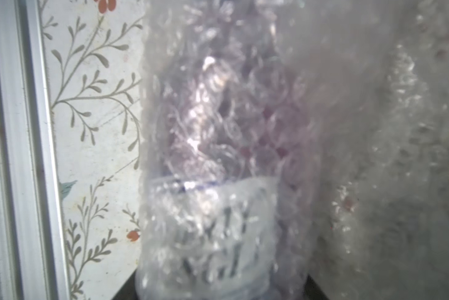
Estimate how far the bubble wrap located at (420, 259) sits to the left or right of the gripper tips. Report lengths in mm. right 91 millimeters
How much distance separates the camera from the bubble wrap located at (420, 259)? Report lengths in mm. 96 millimeters
